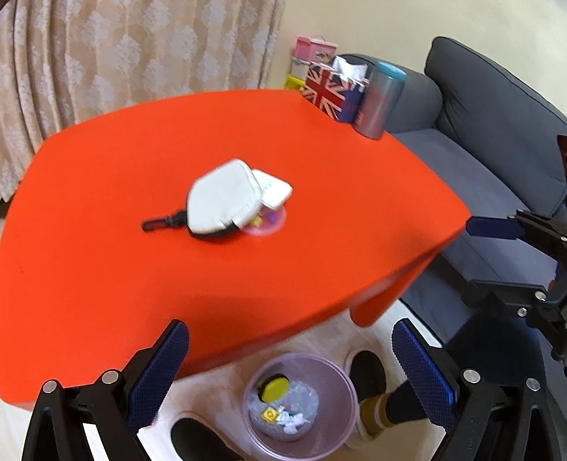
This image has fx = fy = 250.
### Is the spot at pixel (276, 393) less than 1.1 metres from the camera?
Yes

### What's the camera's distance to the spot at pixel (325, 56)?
Around 1.28 metres

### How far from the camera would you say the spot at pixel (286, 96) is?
Around 0.56 metres

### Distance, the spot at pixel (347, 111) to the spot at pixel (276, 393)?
Around 0.63 metres

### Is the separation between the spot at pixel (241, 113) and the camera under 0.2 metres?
No

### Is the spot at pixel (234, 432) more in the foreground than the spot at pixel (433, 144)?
Yes

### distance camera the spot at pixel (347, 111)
Around 0.48 metres

